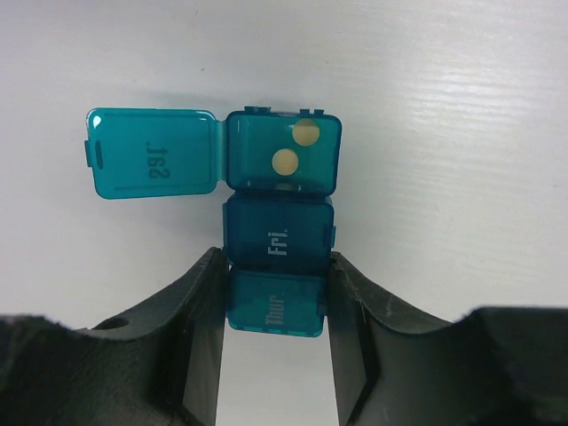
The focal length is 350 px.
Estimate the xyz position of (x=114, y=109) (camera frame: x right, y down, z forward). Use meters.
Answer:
(-0.050, -0.031, 0.102)

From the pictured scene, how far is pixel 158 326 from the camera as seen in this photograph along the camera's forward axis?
6.8cm

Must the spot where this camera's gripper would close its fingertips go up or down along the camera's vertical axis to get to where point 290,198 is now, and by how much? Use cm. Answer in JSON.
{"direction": "up", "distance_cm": 2.4}

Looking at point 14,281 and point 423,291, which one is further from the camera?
point 14,281

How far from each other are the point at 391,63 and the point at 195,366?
0.12m

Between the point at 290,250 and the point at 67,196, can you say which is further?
the point at 67,196

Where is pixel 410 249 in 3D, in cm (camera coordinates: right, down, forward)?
(5.5, 1.5, 15.3)

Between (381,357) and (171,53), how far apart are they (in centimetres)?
13.4

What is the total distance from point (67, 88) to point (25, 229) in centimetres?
8.6

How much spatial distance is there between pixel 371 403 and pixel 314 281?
56 mm

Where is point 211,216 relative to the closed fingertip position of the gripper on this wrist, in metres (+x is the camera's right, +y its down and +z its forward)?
(-0.031, -0.018, 0.015)

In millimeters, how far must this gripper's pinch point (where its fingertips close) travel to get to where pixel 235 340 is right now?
70

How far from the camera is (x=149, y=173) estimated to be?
11.0 cm

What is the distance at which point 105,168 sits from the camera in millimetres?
106

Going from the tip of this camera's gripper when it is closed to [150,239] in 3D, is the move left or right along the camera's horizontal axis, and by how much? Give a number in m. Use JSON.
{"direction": "left", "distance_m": 0.064}

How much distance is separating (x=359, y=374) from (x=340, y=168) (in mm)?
86

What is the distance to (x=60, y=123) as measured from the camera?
0.16 meters

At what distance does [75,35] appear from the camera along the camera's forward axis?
0.14m

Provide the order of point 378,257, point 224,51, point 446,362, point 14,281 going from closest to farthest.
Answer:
point 446,362 < point 224,51 < point 378,257 < point 14,281

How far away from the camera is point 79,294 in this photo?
0.652 ft

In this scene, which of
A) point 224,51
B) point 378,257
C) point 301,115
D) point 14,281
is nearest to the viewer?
point 301,115

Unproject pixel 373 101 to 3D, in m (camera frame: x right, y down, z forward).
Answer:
(0.034, -0.043, 0.133)

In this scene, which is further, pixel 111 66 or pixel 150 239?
pixel 150 239

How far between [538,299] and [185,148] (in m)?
0.16

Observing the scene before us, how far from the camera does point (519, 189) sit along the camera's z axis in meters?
0.14

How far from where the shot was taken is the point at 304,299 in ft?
0.42

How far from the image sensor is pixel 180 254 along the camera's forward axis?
0.18 metres
